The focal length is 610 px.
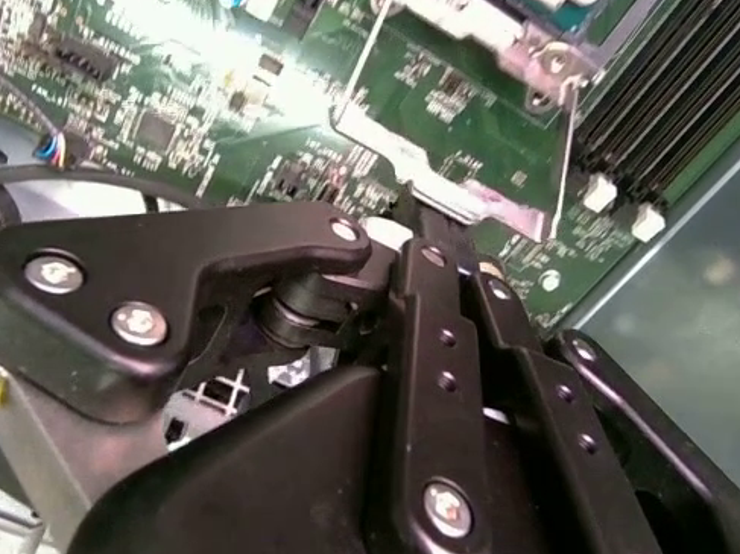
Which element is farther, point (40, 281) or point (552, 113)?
point (552, 113)

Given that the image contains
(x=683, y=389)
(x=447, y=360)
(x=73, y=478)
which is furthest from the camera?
(x=683, y=389)

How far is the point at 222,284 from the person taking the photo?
0.298 ft

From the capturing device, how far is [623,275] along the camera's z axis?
21.4 cm

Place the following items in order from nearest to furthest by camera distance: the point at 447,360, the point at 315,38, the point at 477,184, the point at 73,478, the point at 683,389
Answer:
the point at 73,478 → the point at 447,360 → the point at 315,38 → the point at 477,184 → the point at 683,389

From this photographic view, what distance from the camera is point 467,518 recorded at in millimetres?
63

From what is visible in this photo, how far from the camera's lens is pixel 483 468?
0.071 m

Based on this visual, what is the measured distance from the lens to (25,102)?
0.635 ft

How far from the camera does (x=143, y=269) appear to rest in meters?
0.080

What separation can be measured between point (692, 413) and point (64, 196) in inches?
10.26

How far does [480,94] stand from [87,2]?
0.397ft

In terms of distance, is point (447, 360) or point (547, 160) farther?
point (547, 160)

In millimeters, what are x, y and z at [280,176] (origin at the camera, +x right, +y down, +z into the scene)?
(-30, -34, 205)

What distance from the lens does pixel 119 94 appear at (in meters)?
0.192

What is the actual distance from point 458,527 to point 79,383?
0.143ft

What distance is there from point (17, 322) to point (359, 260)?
0.059 m

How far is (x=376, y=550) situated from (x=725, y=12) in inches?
7.07

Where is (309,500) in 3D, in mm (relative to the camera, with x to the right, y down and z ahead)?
(-6, 24, 65)

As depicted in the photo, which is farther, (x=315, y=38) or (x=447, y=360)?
(x=315, y=38)

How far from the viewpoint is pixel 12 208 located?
0.204 m

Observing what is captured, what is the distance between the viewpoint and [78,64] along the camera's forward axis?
18.0 cm

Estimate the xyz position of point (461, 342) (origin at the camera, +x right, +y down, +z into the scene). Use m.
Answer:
(0.014, 0.010, 0.095)

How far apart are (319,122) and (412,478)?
149mm
